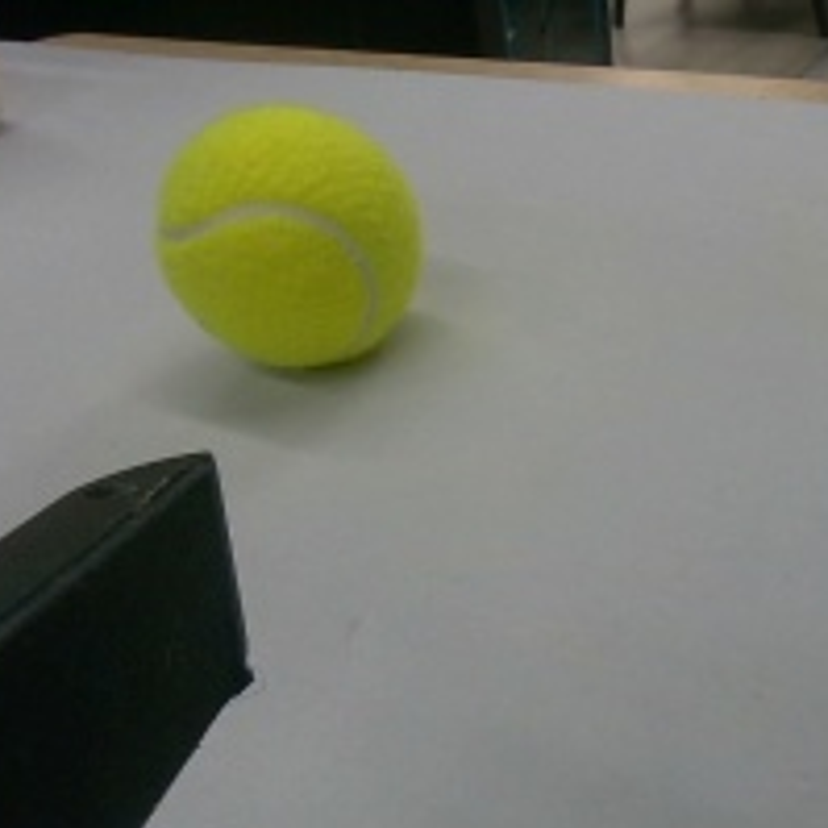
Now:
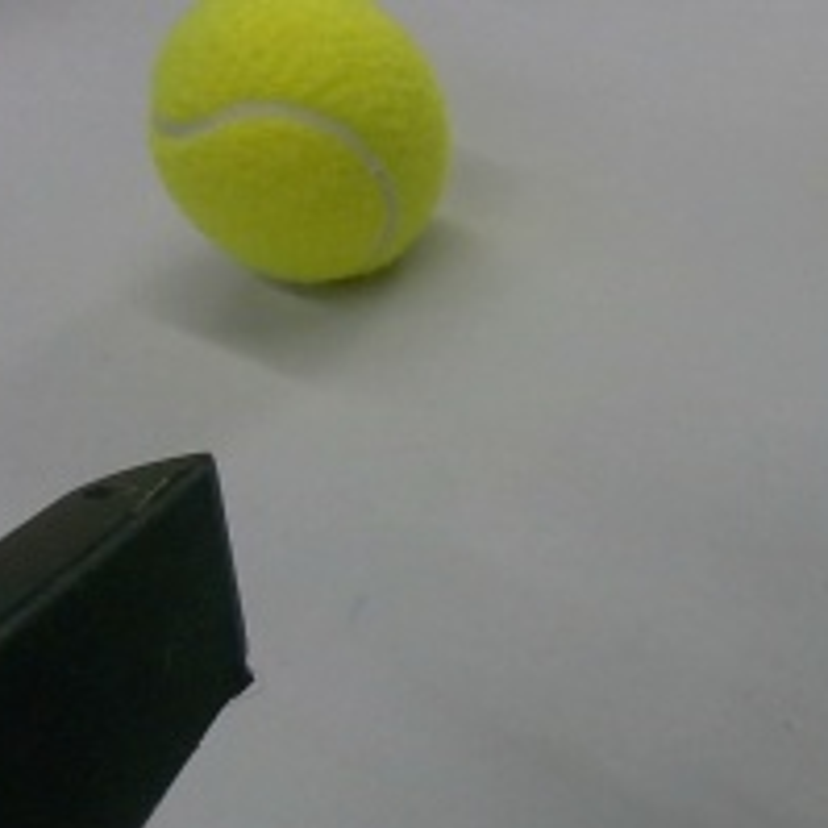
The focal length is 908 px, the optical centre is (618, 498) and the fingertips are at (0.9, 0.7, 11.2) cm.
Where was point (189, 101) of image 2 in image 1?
[191, 207]
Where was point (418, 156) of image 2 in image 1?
[395, 246]
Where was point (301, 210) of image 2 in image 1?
[291, 295]
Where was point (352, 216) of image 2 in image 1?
[337, 299]
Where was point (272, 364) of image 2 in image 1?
[267, 437]
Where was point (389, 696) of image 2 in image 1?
[384, 703]
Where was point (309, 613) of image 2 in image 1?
[307, 637]
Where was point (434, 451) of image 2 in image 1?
[420, 497]
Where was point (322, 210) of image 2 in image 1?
[310, 294]
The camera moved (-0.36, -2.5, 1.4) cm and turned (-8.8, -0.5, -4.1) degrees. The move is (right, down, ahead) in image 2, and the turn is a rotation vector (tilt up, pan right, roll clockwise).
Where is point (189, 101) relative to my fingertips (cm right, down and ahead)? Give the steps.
Same point in image 1: (191, 207)
Lens distortion: small
Corrected for the turn = (191, 207) rotated by (8.8, 0.5, 4.1) degrees = (201, 13)
Disparity in y = 13 - 101 = -88 px
Pixels from centre = 13 - 498 = -485 px
Depth = (focal length * move down - pixels from centre * move ahead) / disparity = (908 * (-2.5) - (-485) * 1.4) / (-88) = (-2270 - (-679)) / (-88) = -1591 / (-88) = 18.1 cm
Right of the camera = (x - centre x) * depth / focal length = (189 - 618) * 18.1 / 908 = -8.6 cm
Down from the camera = (y - centre y) * depth / focal length = (101 - 498) * 18.1 / 908 = -7.9 cm
Offset = (right, down, depth) - fingertips = (-8.6, -7.9, 18.1) - (0.9, 0.7, 11.2) = (-9.5, -8.6, 6.9) cm
Between the fingers? no
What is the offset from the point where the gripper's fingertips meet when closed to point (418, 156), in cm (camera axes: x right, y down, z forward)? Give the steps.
Same point in image 1: (395, 246)
Lens distortion: small
Corrected for the turn = (395, 246) rotated by (8.8, 0.5, 4.1) degrees = (415, 72)
Disparity in y = 72 - 156 = -84 px
Pixels from centre = 72 - 498 = -426 px
Depth = (focal length * move down - pixels from centre * move ahead) / disparity = (908 * (-2.5) - (-426) * 1.4) / (-84) = (-2270 - (-596.4)) / (-84) = -1673.6 / (-84) = 19.9 cm
Right of the camera = (x - centre x) * depth / focal length = (418 - 618) * 19.9 / 908 = -4.4 cm
Down from the camera = (y - centre y) * depth / focal length = (156 - 498) * 19.9 / 908 = -7.5 cm
Offset = (right, down, depth) - fingertips = (-4.4, -7.5, 19.9) - (0.9, 0.7, 11.2) = (-5.3, -8.2, 8.7) cm
Between the fingers? no
